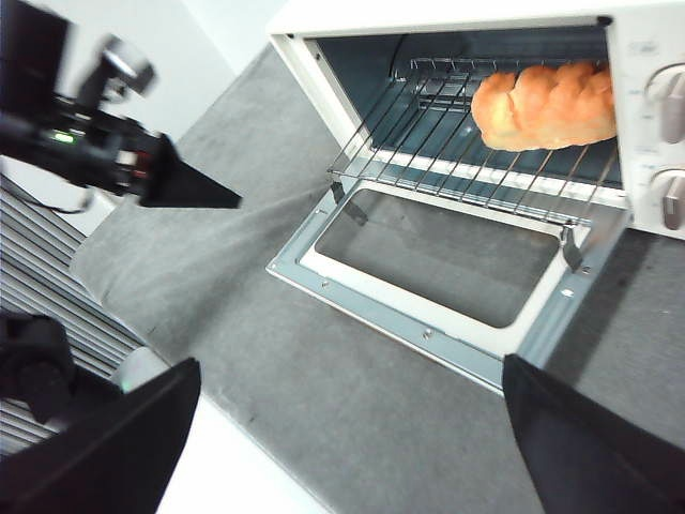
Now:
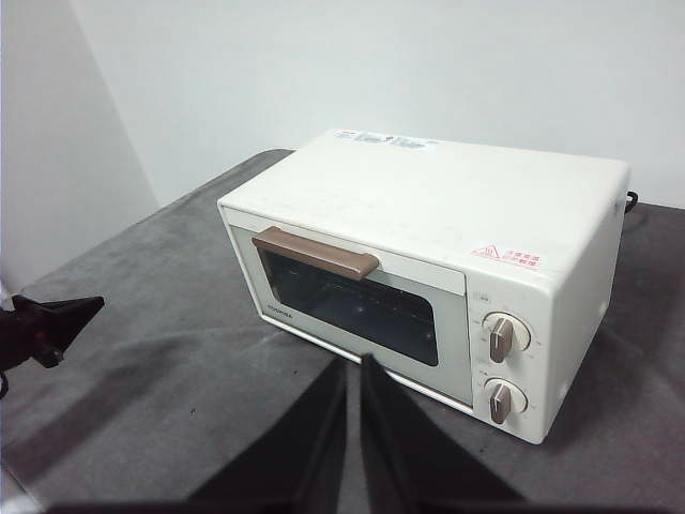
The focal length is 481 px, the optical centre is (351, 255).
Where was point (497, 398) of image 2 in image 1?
[672, 196]
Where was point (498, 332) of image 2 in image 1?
[674, 95]
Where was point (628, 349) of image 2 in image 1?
out of view
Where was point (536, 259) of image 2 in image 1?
out of view
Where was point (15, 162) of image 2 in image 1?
hidden
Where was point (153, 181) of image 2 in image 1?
[228, 58]
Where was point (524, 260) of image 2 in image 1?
out of view
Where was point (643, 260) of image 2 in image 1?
out of view
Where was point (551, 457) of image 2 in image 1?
out of view
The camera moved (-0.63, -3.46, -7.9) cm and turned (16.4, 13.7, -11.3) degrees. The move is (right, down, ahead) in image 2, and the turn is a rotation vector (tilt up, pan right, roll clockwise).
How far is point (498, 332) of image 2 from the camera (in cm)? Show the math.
Same point in image 1: (674, 95)
Lens distortion: small
With the camera's turn undone = (674, 95) rotated by (-16.4, -13.7, 11.3) degrees = (529, 293)
Shift in y = 293 - 332 = -39 px
Pixels from centre = 293 - 255 = 38 px
Depth = (focal length · move down - pixels from centre · move ahead) / shift = (481 · (-3.46) - 38 · (-7.9)) / (-39) = (-1664.26 - (-300.2)) / (-39) = -1364.06 / (-39) = 35.0 cm
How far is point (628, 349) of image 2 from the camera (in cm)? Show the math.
Same point in image 1: out of view, so can't triangulate
Depth ≈ 52.6 cm
